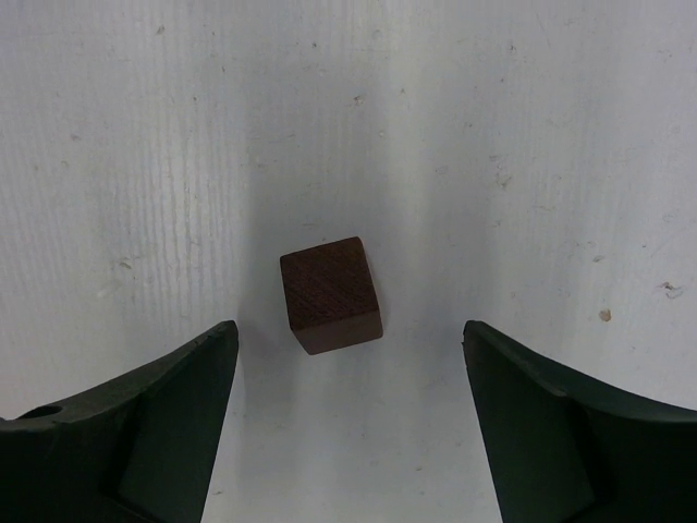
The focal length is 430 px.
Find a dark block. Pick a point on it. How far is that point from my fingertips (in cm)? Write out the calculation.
Where the fingertips would meet: pixel (353, 320), depth ≈ 14.9 cm
Dark block: pixel (330, 292), depth ≈ 14.2 cm
Forward = object depth - fingertip depth = 14.2 - 14.9 = -0.7 cm
Right of the fingertips ≈ -0.7 cm
Down from the fingertips ≈ -1.0 cm
Distance = sqrt(forward^2 + right^2 + down^2) = sqrt((-0.7)^2 + (-0.7)^2 + (-1.0)^2) = 1.4 cm
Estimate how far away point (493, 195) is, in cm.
15.1
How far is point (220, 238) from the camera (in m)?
0.148
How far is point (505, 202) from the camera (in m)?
0.152
